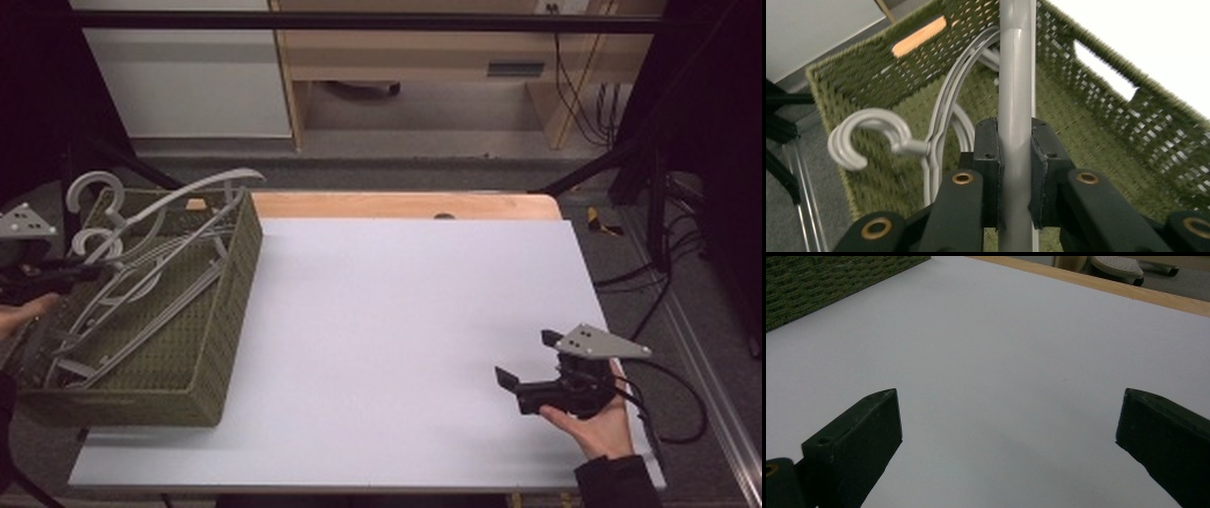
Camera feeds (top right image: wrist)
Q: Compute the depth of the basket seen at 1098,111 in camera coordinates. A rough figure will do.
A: Close to 30 cm.
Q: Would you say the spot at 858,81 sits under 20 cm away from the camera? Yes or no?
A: no
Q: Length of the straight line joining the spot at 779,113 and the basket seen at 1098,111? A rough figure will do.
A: 146 cm
